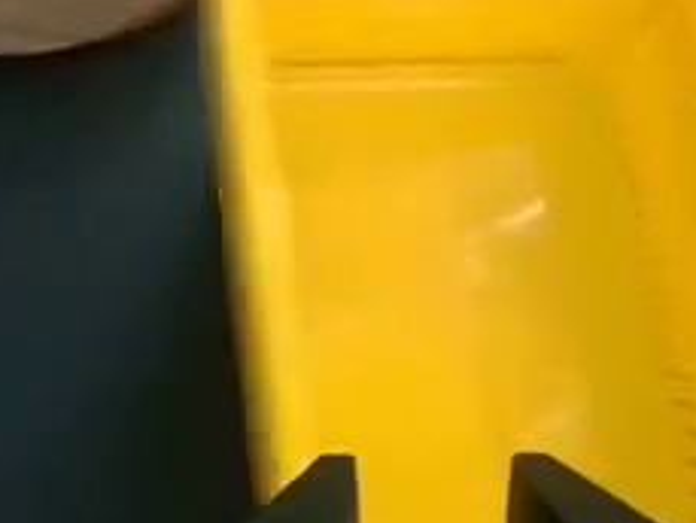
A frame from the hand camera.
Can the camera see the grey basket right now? No
How far is the spot at pixel (673, 123) from where the picture was taken (centimeters)? Digits only. 25.6
Can you see a yellow basket? Yes
